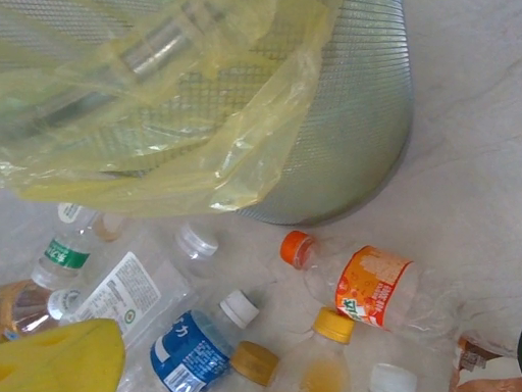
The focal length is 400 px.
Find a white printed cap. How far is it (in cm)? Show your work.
Location: (393, 383)
Endpoints: (370, 377), (415, 389)
Size in pixels = sqrt((415 - 370)**2 + (389 - 377)**2) = 47 px
Real size ~ 3.3 cm
Distance = focal length * real size / size in pixels = 400 * 3.3 / 47 = 28.1 cm
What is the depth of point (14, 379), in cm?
6.4
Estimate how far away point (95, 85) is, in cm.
10.4
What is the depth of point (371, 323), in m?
0.288
